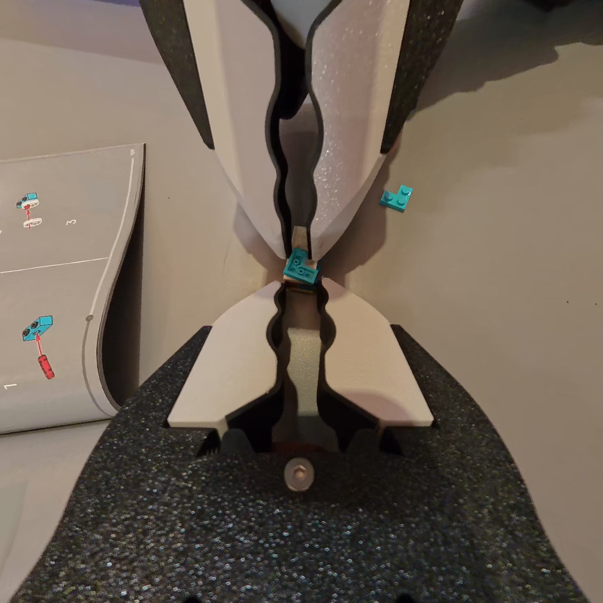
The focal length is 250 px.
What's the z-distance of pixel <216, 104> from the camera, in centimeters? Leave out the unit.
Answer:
8.8
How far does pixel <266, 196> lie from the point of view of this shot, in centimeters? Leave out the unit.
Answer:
10.5
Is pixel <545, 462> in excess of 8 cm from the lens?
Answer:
yes
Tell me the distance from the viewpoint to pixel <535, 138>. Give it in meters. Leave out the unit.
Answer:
0.171
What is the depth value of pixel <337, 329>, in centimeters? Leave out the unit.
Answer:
9.2
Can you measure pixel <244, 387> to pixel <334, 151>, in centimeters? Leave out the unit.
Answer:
8.6
